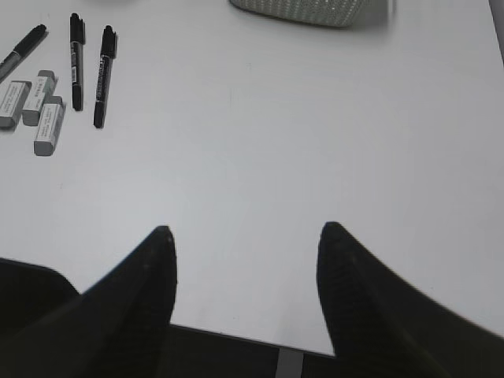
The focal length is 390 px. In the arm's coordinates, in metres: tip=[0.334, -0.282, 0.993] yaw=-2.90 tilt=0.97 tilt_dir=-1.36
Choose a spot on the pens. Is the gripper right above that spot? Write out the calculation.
Pens: at (75, 59)
Going straight down, the gripper lands at: (234, 346)
Offset right in the picture ≈ -0.173 m
Offset up in the picture ≈ 0.284 m
Picture right, in the arm's axes = (cos(yaw), sin(yaw)) = (cos(-2.90), sin(-2.90)) = (-0.971, -0.239)
Picture up, in the arm's axes = (-sin(yaw), cos(yaw)) = (0.239, -0.971)
Move = offset right × picture right + offset up × picture up = -0.173 × (-0.971, -0.239) + 0.284 × (0.239, -0.971) = (0.236, -0.234) m
Target = tip + move = (0.334, -0.282) + (0.236, -0.234) = (0.570, -0.516) m
Distance to move = √(0.236² + (-0.234)²) = 0.332 m
Lined up (within 0.02 m)? 0.332 ≥ 0.02, so no
